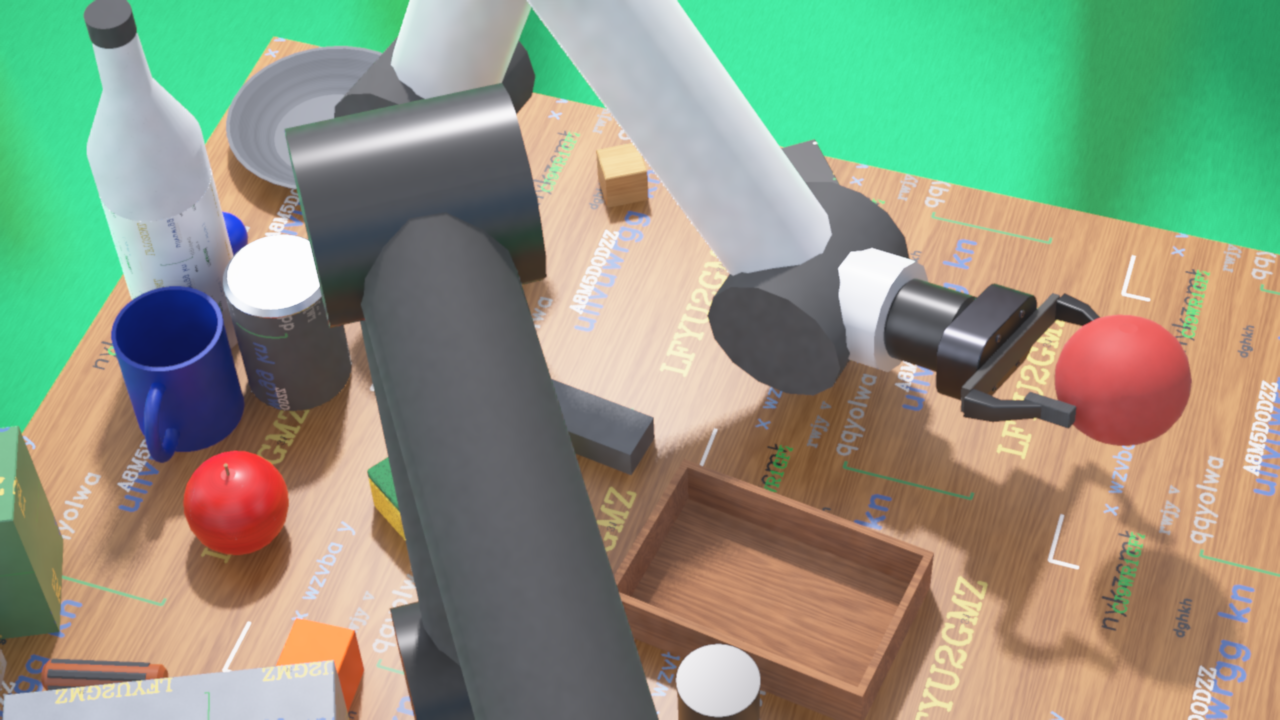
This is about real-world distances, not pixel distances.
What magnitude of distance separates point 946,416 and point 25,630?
63.4 centimetres

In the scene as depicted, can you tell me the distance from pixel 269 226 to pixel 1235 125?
1.30 metres

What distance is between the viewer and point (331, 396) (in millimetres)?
1623

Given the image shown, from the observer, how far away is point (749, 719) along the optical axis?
1.39 metres

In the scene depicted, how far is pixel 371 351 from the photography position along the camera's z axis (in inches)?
44.07

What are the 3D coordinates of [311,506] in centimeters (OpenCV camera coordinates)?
(-22.3, 9.9, 157.3)

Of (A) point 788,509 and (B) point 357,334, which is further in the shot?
(B) point 357,334

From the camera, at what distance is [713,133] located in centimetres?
146.3

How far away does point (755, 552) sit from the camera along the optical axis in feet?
5.03

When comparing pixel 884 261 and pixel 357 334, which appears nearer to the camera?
pixel 884 261

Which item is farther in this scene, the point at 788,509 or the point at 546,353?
the point at 546,353

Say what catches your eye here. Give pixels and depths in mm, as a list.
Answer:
- block [605, 428]: 1578 mm
- cube [622, 175]: 1716 mm

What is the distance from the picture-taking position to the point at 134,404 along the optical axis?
1588mm

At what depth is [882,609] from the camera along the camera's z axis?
1501mm

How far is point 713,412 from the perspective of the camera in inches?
63.49

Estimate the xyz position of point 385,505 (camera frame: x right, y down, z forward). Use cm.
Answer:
(-17.0, 9.7, 154.5)

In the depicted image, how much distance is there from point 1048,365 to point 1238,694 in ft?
0.93

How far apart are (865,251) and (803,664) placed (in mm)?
274
